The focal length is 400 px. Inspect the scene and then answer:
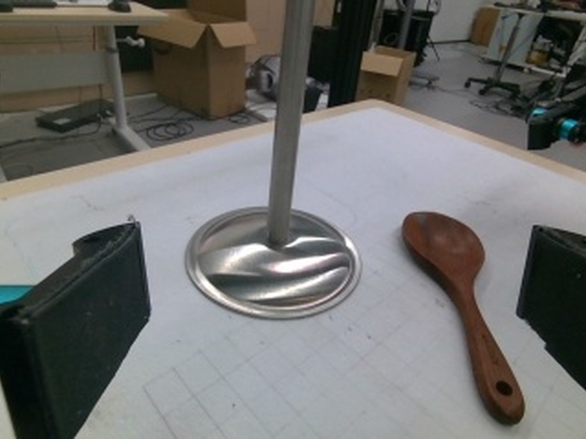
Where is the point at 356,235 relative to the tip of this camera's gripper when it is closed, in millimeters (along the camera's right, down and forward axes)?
(51, 8, 270)

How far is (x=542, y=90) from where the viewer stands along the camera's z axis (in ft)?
11.60

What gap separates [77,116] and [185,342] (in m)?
2.13

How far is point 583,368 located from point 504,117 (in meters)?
3.67

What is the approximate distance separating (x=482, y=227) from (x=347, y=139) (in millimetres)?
246

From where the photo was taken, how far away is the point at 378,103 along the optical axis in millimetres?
773

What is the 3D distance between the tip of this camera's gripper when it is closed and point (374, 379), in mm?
172

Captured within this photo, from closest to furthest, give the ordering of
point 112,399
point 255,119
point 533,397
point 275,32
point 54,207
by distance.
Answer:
point 112,399
point 533,397
point 54,207
point 255,119
point 275,32

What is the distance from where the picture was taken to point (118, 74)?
183.0 centimetres

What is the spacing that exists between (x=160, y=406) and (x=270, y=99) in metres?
2.61

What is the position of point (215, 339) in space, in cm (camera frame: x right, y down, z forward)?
(-5.2, 8.0, 26.6)

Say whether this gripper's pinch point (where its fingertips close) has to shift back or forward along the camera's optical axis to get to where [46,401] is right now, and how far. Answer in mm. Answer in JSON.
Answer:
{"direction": "back", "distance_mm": 58}

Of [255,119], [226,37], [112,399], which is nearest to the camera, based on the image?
[112,399]

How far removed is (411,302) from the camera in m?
0.31

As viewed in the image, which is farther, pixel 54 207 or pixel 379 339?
pixel 54 207

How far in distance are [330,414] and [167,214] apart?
0.24 metres

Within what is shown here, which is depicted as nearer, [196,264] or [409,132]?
[196,264]

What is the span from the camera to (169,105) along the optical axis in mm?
2490

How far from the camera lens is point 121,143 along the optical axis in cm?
191.9

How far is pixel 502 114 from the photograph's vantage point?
3320 mm

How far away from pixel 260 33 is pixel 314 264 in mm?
2737

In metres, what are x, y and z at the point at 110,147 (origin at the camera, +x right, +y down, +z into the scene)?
(-0.869, -0.345, 1.894)

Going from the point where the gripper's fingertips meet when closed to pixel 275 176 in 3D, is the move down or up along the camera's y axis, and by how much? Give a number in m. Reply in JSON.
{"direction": "up", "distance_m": 0.040}

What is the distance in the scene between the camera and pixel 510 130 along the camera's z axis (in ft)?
9.78

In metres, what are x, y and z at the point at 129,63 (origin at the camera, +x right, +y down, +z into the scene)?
(-0.998, -0.954, 2.413)

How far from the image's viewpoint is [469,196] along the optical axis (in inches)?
18.74
